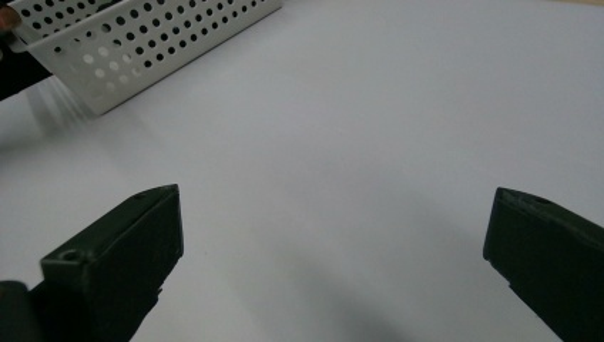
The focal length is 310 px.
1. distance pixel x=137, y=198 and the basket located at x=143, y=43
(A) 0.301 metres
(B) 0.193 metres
(A) 0.301 metres
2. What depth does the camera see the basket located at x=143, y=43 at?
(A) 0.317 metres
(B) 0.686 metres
(A) 0.317 metres
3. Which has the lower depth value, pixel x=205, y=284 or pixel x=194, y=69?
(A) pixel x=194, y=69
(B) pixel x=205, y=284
(B) pixel x=205, y=284
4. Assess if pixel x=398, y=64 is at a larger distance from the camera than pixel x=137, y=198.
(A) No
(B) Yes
(B) Yes
